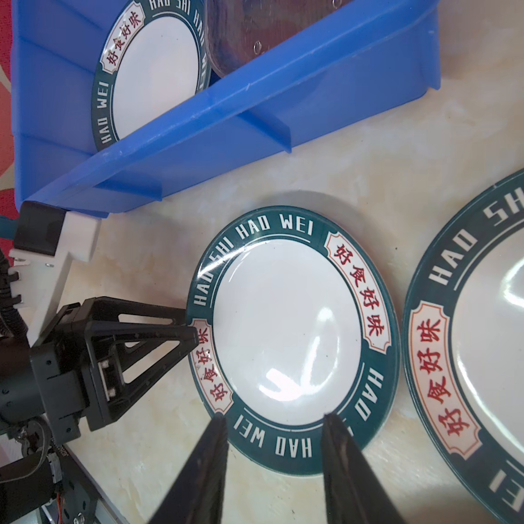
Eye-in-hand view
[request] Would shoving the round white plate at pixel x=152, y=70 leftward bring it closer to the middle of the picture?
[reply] no
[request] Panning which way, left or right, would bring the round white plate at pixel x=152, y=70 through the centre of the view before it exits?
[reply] left
